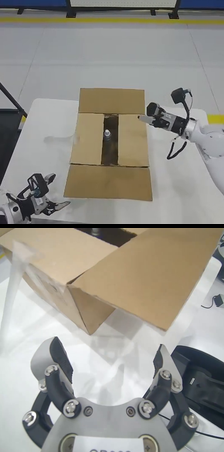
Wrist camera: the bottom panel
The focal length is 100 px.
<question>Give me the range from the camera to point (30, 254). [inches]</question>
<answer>5.4in</answer>
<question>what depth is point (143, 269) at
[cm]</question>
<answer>12.0cm</answer>
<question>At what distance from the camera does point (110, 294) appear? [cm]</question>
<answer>10.7cm</answer>
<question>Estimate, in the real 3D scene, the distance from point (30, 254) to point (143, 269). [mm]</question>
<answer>167mm</answer>
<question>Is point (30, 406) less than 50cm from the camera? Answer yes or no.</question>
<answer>yes</answer>
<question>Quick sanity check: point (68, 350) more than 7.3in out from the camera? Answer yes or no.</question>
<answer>yes</answer>
